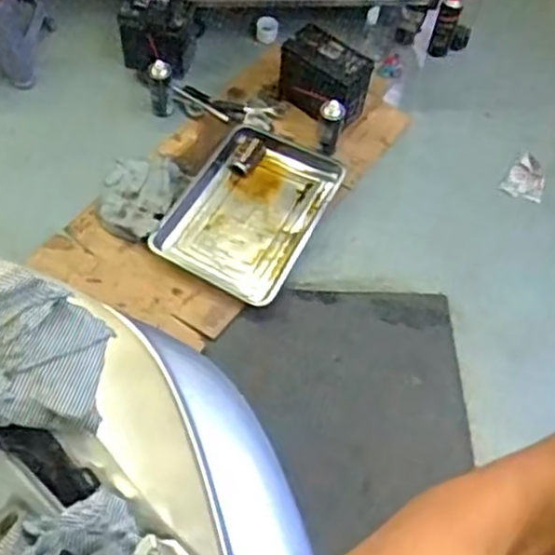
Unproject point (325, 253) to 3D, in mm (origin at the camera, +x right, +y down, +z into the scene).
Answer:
(122, -63, 1882)

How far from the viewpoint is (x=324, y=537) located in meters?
1.53

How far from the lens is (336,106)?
1966mm

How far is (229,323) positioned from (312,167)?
0.54 meters

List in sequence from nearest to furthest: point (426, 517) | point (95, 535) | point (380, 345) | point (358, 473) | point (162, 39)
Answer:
point (426, 517)
point (95, 535)
point (358, 473)
point (380, 345)
point (162, 39)

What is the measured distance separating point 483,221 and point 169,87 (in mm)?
961

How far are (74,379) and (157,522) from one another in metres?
0.16

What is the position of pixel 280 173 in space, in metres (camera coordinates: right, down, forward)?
(0.009, -0.288, 2.008)

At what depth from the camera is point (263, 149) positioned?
6.682 feet

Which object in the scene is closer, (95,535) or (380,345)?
(95,535)

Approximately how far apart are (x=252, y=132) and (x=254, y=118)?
0.04m

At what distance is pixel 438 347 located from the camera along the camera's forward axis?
1.82m

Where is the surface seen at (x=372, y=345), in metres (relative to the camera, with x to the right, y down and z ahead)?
(0.228, 0.163, 1.801)

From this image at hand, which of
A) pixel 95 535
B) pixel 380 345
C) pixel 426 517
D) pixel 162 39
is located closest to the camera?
pixel 426 517

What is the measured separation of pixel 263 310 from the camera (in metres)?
1.79

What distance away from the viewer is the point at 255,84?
6.766 ft

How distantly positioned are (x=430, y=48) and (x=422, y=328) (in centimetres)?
102.3

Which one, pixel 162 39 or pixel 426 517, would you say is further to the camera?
pixel 162 39

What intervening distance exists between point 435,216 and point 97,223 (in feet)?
2.94

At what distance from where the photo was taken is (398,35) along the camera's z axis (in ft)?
7.57

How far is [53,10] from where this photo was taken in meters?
2.07

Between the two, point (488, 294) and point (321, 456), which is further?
point (488, 294)

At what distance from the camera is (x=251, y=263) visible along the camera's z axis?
1.85 metres
